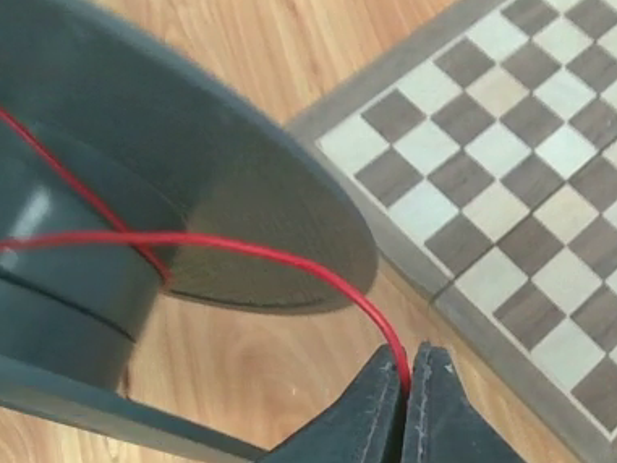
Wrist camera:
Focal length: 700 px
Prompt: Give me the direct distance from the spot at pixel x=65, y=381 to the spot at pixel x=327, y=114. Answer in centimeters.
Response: 31.6 cm

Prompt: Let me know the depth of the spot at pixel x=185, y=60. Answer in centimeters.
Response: 14.3 cm

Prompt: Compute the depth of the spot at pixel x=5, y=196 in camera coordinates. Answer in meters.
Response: 0.177 m

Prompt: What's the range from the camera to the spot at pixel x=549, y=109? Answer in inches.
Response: 16.6 in

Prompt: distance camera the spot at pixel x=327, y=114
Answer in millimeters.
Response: 438 mm

